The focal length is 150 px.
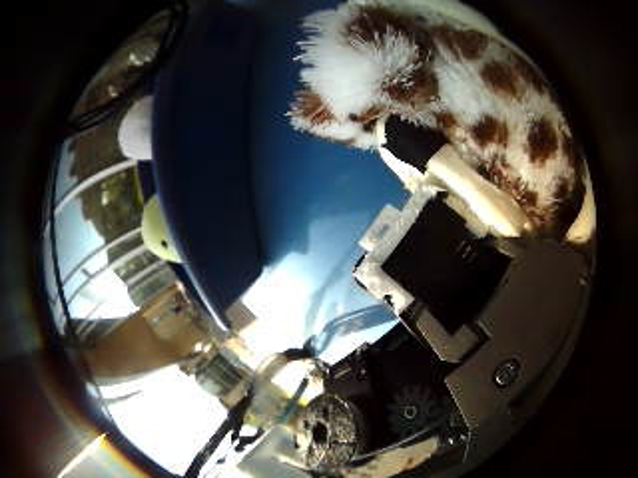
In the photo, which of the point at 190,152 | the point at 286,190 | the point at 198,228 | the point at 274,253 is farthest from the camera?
the point at 274,253

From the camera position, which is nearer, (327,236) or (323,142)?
(323,142)

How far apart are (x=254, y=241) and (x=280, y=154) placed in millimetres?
108

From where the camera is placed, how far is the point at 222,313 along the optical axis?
135mm

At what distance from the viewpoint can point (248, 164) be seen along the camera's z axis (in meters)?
0.143

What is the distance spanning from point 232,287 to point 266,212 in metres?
0.097

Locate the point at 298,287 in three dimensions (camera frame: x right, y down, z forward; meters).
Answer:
(-0.027, 0.072, 0.202)

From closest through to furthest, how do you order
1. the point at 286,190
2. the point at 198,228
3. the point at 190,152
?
the point at 190,152 → the point at 198,228 → the point at 286,190

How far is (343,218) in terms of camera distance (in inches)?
5.02

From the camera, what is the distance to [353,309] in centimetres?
17.2

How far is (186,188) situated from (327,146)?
0.371 feet

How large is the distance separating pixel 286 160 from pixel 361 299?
164mm

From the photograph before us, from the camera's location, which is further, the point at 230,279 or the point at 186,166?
the point at 230,279

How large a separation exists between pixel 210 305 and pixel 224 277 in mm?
33

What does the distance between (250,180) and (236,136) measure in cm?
4.9

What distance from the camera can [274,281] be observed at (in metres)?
0.224

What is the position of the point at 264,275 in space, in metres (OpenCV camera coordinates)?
(-0.085, 0.064, 0.230)

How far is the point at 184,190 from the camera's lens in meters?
0.086

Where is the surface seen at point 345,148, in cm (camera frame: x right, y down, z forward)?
(2.1, -6.5, 10.2)

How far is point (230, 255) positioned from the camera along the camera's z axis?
14.7 centimetres

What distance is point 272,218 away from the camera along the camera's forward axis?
0.548 ft

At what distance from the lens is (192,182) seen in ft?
0.299

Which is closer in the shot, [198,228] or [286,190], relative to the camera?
[198,228]
